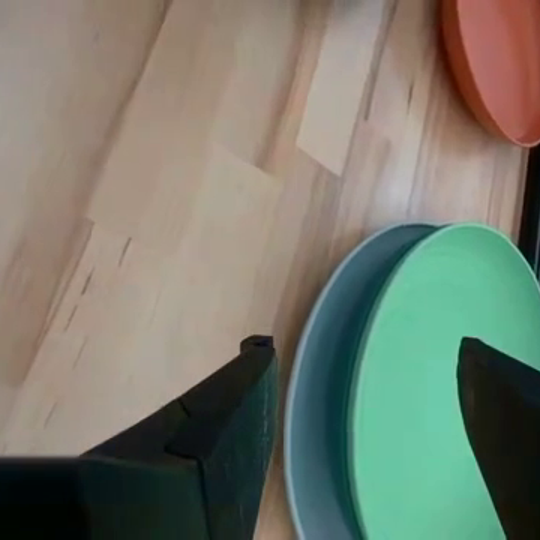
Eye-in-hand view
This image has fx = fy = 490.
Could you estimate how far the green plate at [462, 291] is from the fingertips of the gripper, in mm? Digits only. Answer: 269
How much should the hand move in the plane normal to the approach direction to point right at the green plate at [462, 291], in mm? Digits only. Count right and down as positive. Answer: (89, 85)
